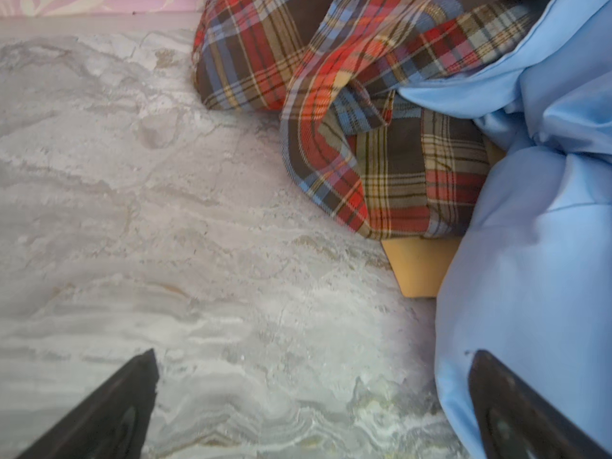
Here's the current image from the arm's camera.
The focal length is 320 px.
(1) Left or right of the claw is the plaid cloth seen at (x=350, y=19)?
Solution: right
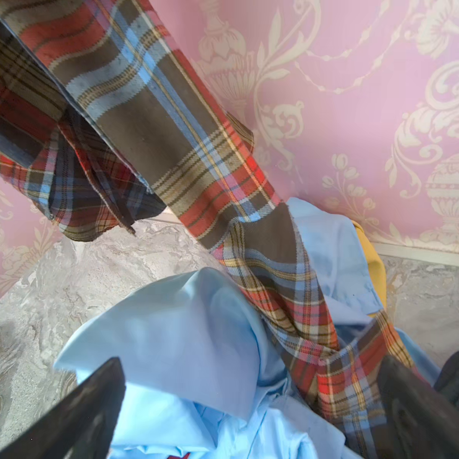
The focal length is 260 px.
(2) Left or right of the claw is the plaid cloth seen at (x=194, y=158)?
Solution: left
